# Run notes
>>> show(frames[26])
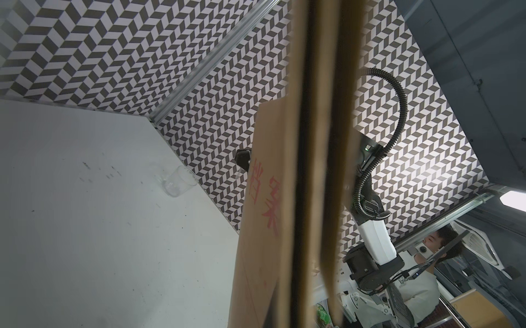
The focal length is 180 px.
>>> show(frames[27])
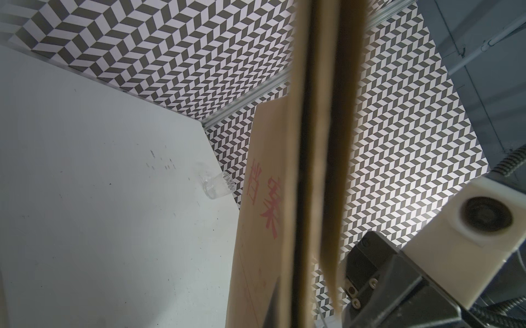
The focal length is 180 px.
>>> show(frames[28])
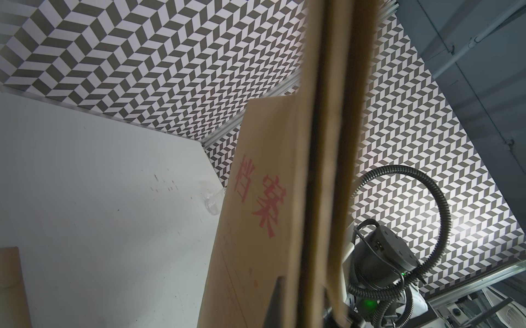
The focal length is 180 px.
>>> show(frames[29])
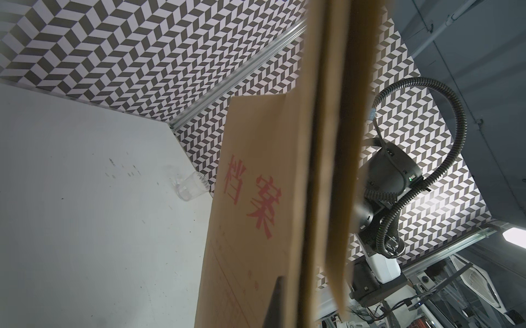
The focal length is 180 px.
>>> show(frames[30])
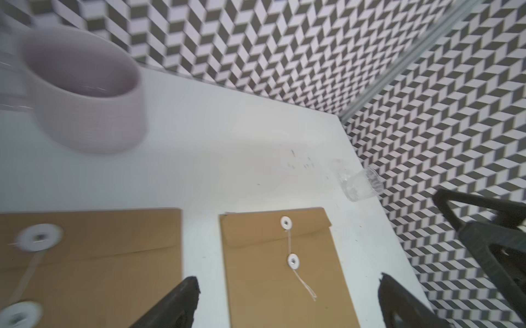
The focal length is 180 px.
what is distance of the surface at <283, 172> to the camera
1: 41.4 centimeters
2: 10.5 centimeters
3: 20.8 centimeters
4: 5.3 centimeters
1
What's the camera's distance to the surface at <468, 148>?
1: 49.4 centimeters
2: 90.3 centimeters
1
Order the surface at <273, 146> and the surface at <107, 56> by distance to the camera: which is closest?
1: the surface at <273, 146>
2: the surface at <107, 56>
2
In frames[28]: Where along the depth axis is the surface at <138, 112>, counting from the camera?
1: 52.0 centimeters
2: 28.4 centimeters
1
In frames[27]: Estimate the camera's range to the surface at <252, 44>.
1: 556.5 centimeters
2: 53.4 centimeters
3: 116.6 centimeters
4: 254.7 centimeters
2
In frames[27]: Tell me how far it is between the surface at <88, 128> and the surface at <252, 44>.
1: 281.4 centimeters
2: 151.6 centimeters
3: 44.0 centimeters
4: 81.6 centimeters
3
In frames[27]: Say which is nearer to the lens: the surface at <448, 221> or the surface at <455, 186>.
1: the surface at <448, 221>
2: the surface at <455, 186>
1
